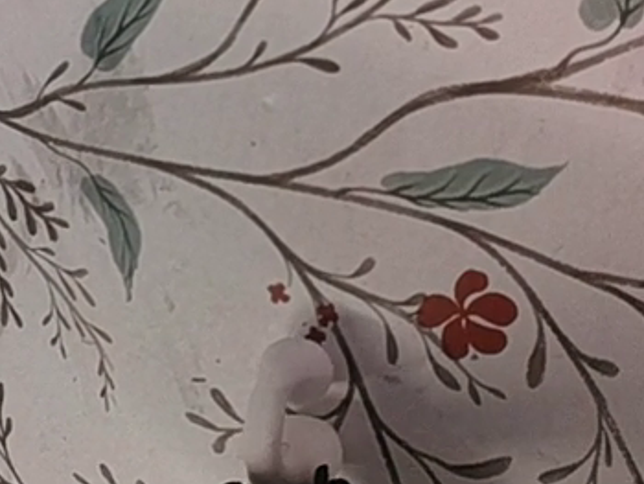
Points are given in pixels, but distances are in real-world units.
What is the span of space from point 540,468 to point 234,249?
2.66 inches

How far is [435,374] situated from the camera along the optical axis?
104mm

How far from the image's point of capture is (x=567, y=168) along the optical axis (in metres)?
0.093

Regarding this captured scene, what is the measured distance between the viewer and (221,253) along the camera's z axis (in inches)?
4.57

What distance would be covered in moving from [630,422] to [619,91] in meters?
0.054

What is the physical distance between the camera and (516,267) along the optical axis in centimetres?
9.8

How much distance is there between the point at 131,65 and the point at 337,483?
87 millimetres

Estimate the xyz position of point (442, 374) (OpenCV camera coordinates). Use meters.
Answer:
(0.020, 0.023, 0.104)

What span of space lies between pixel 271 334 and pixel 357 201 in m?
0.029

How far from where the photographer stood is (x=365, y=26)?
10.2 centimetres

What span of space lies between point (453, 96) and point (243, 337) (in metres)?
0.057

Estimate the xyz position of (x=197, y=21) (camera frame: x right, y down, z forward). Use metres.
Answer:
(-0.023, -0.042, 0.112)

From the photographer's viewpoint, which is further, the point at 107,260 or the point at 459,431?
the point at 107,260

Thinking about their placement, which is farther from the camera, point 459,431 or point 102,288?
point 102,288

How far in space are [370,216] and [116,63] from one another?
0.061 meters

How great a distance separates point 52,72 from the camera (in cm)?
12.6

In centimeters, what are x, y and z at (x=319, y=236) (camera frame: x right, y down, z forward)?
(0.0, -0.1, 10.9)

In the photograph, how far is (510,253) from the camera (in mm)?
98

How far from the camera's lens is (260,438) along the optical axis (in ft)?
0.330

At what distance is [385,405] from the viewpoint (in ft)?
0.355

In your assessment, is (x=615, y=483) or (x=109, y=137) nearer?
(x=615, y=483)
